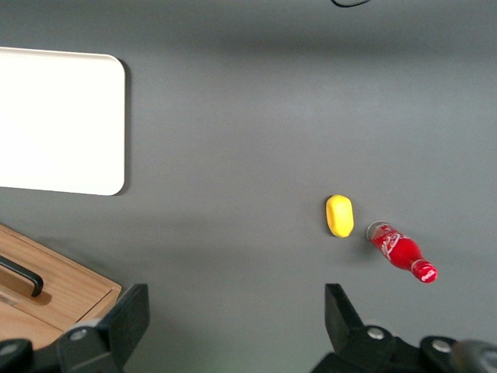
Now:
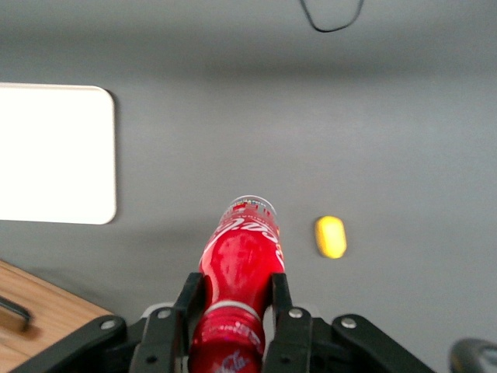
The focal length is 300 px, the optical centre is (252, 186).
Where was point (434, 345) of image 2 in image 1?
[436, 326]
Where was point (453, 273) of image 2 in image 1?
[459, 256]
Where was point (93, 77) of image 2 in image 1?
[104, 45]
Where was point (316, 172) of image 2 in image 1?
[327, 151]
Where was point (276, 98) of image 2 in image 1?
[290, 73]
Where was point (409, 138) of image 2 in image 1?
[423, 119]
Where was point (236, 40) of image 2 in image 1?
[252, 12]
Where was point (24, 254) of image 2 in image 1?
[32, 223]
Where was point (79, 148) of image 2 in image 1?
[89, 117]
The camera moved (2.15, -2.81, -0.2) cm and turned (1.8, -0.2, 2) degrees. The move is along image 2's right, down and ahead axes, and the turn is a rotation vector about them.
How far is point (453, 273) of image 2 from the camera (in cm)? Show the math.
In image 1: (459, 256)
Lens distortion: small
Without the rotation = (459, 256) rotated by (-1.8, 0.2, -2) degrees = (465, 259)
Shift in y = 259 - 273 = -14 px
Pixels from centre = 259 - 186 = 73 px
Depth = (focal length · move down - pixels from centre · move ahead) / shift = (300 · (-2.81) - 73 · (-0.2)) / (-14) = (-843 - (-14.6)) / (-14) = -828.4 / (-14) = 59.2 cm
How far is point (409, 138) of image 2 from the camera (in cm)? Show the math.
In image 1: (423, 119)
Lens distortion: small
Without the rotation = (423, 119) rotated by (-1.8, 0.2, -2) degrees = (421, 123)
Shift in y = 123 - 138 = -15 px
Pixels from centre = 123 - 186 = -63 px
Depth = (focal length · move down - pixels from centre · move ahead) / shift = (300 · (-2.81) - (-63) · (-0.2)) / (-15) = (-843 - 12.6) / (-15) = -855.6 / (-15) = 57.0 cm
